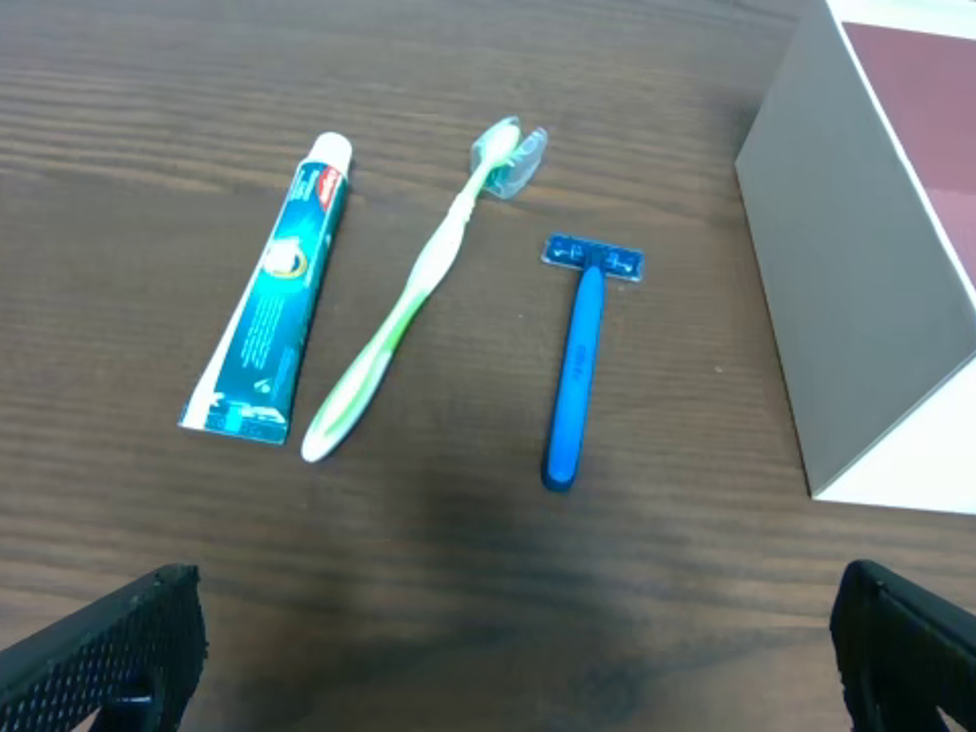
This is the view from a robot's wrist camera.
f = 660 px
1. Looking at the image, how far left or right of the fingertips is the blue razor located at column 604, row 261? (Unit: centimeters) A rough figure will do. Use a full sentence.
To line the gripper up with the blue razor located at column 604, row 261, it needs to move 4cm right.
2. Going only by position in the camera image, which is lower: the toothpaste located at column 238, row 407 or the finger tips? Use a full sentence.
In the camera image, the finger tips appear lower than the toothpaste located at column 238, row 407.
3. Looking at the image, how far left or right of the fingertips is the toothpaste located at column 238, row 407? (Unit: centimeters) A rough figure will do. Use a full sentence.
To line the gripper up with the toothpaste located at column 238, row 407, it needs to move 9cm left.
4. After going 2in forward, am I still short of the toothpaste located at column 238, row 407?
Yes
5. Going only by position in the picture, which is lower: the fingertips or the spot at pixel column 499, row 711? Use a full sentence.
The spot at pixel column 499, row 711 is lower in the picture.
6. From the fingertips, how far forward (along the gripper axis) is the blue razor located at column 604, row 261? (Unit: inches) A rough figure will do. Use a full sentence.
Along the tool axis, the blue razor located at column 604, row 261 sits beyond the tool tip by 8in.
